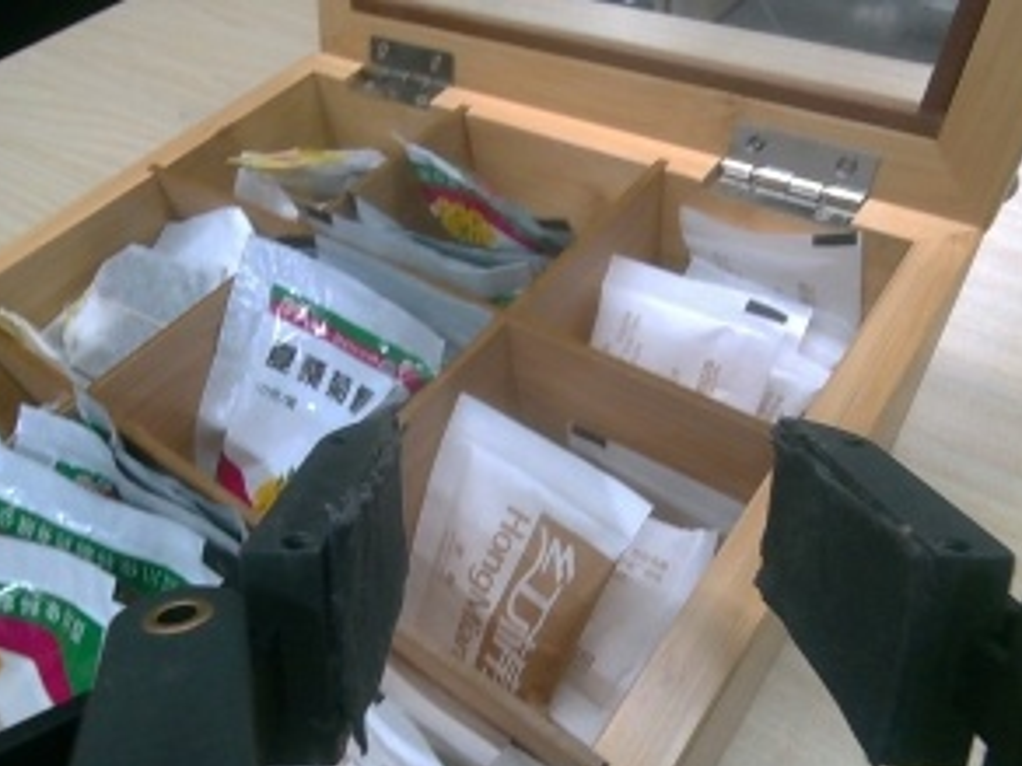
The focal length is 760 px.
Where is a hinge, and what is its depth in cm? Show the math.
Pixel: (782, 169)
Opposite edges: (731, 152), (867, 195)
Size in the image = √((867 - 731)² + (195 - 152)²) = 143 px
Physical size ≈ 3.6 cm
Distance from the camera = focal length × physical size / size in the image = 760 × 3.6 / 143 = 19.1 cm
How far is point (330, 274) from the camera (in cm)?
18.4
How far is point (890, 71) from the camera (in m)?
0.36
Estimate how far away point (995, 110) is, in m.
0.17
